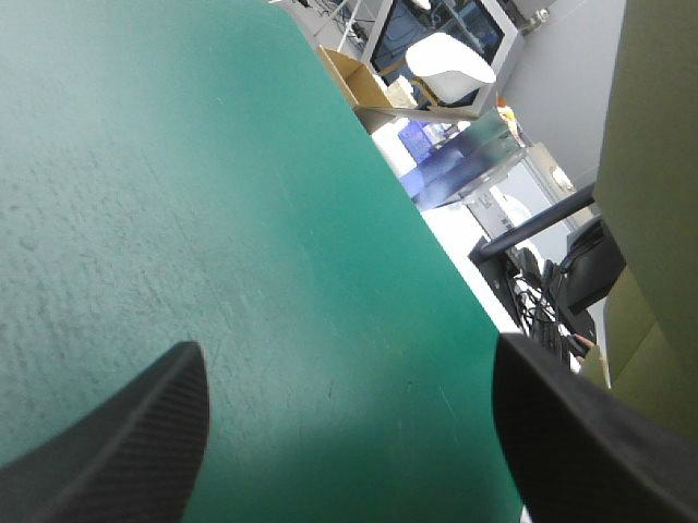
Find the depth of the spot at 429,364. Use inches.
23.8 inches or so.
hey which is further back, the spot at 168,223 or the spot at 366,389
That would be the spot at 366,389.
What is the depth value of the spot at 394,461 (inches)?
18.0 inches or so.
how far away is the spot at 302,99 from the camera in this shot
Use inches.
Looks like 30.2 inches.
